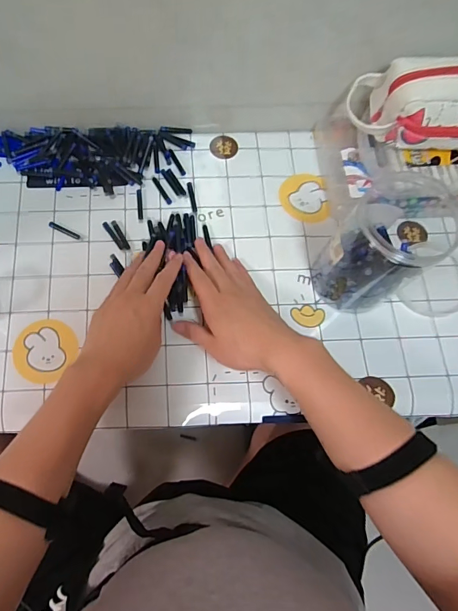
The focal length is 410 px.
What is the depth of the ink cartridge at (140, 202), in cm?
54.8
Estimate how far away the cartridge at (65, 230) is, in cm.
54.5
